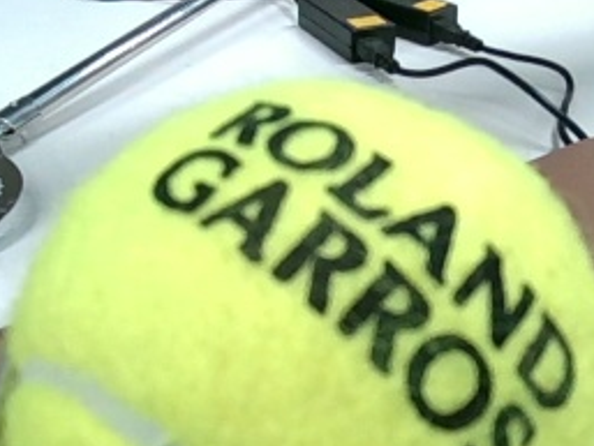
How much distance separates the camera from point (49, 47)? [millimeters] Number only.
791
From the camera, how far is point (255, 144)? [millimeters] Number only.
91
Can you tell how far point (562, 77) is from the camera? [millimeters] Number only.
739
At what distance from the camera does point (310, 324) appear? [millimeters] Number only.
79
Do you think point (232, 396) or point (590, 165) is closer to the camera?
point (232, 396)
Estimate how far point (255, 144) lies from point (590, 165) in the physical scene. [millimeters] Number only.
534
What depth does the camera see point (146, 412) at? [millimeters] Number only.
80
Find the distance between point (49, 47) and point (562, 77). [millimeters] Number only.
430
